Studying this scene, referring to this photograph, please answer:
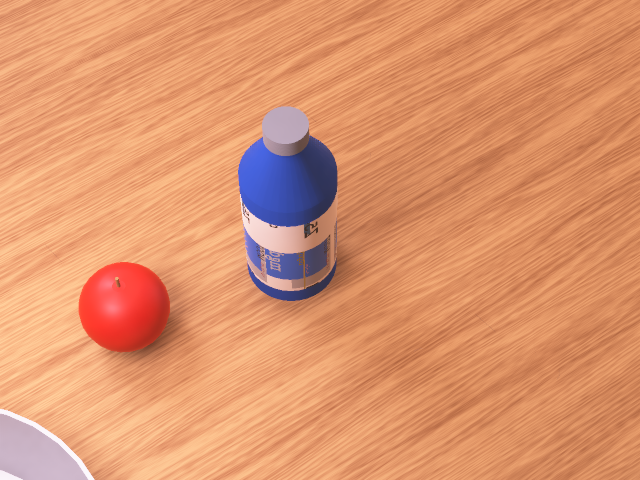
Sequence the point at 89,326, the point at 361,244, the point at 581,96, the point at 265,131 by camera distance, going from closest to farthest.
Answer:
the point at 265,131 → the point at 89,326 → the point at 361,244 → the point at 581,96

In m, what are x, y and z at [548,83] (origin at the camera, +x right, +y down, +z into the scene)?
(0.186, -0.127, 1.056)

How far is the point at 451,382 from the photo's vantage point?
2.996 ft

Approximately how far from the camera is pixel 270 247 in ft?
2.92

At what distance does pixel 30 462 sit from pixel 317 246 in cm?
24.1

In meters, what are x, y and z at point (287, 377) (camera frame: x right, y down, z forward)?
(-0.023, 0.097, 0.916)

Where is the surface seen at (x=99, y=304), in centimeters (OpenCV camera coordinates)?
(-15.1, 4.4, 88.6)

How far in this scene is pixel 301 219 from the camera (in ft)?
2.82

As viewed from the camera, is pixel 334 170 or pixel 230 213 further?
pixel 230 213

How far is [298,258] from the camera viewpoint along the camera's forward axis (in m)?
0.90

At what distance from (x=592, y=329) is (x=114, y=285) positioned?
34.2cm

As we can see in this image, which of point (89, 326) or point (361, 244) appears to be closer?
point (89, 326)

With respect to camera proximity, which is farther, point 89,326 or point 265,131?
point 89,326

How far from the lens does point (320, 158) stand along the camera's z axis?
85.0 centimetres

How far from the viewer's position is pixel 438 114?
3.410 feet

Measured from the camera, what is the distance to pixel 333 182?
2.822 ft

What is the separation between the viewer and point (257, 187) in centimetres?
84.9

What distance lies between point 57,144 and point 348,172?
23.2 cm

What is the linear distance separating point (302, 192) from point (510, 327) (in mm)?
199

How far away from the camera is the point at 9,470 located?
87.3 centimetres

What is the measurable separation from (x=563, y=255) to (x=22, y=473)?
420mm

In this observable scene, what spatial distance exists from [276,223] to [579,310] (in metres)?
0.24

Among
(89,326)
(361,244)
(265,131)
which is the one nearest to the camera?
(265,131)
